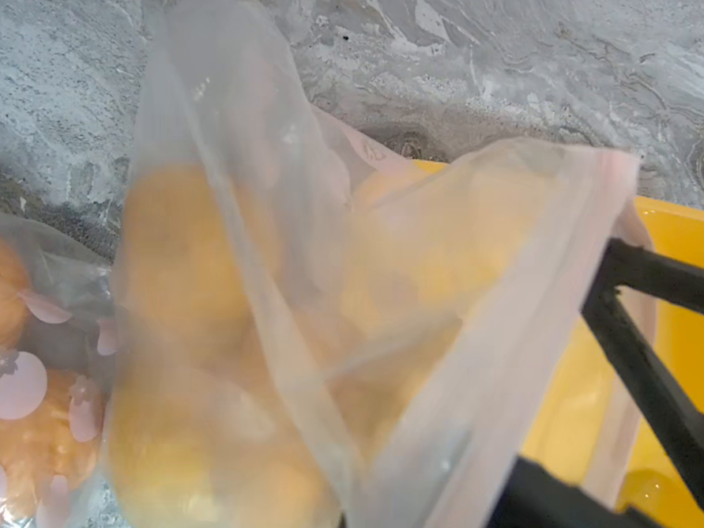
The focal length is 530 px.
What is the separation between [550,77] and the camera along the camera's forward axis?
0.42 metres

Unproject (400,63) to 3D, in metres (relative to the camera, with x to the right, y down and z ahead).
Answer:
(0.036, -0.137, 0.372)

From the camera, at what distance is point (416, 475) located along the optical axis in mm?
84

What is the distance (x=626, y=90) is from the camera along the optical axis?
453 millimetres

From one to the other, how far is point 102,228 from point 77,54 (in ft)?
0.31

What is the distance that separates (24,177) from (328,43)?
197mm

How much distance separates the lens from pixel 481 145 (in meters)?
0.40

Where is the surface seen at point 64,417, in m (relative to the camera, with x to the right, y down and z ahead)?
(-0.126, 0.061, 0.252)

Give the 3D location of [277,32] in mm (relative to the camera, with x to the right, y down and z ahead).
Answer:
(-49, -145, 340)

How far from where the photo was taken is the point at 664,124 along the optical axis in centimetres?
47.1

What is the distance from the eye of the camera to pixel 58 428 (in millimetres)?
250

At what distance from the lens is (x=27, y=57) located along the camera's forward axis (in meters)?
0.29

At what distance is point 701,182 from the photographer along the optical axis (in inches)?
19.24

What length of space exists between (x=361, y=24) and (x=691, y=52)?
0.35 m

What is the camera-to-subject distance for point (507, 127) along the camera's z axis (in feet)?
1.33
